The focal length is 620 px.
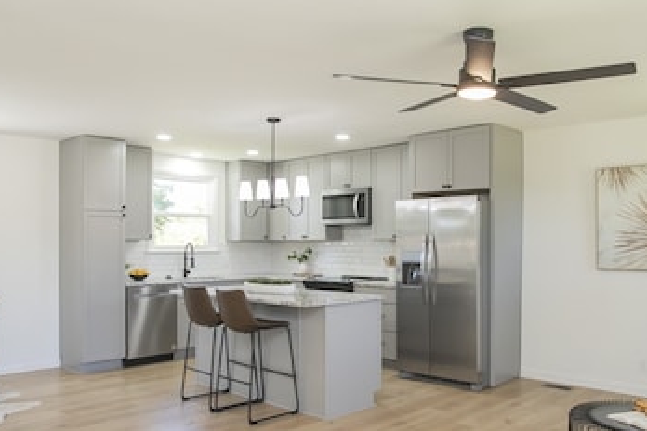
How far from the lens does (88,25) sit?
3267mm

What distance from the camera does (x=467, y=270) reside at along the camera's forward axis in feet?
18.3

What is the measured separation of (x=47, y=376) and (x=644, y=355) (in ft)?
18.4

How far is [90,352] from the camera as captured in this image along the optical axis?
6382 millimetres

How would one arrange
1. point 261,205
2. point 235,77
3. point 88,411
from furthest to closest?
point 261,205
point 88,411
point 235,77

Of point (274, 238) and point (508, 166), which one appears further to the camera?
point (274, 238)

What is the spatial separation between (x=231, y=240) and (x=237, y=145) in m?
1.63

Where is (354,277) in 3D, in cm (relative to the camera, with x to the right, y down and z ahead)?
(37, 74, 724)

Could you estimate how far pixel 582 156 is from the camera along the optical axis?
18.3ft

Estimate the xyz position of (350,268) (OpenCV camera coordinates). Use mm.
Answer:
(349, 672, 7742)

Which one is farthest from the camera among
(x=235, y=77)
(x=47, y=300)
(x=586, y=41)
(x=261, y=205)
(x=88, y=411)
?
(x=261, y=205)

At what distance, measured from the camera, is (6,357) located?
6.38 meters

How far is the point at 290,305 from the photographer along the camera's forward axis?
472cm

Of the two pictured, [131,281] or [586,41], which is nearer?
[586,41]

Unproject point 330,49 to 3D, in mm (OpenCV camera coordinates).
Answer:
(43, -940, 3556)

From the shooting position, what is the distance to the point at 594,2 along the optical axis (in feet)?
9.23

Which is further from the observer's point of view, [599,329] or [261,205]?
[261,205]

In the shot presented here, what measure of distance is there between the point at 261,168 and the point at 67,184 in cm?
252

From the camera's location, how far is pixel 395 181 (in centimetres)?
680

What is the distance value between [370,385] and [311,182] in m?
3.38

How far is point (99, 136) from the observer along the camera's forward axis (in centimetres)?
653

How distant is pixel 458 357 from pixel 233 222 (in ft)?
12.1

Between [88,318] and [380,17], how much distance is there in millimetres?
4712
